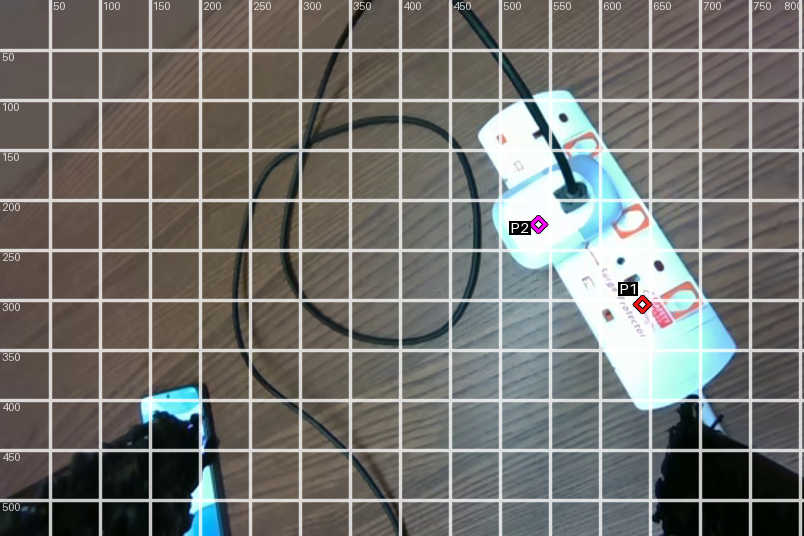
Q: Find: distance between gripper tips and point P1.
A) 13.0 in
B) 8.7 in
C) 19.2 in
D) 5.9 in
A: B
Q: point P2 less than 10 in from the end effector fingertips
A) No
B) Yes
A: B
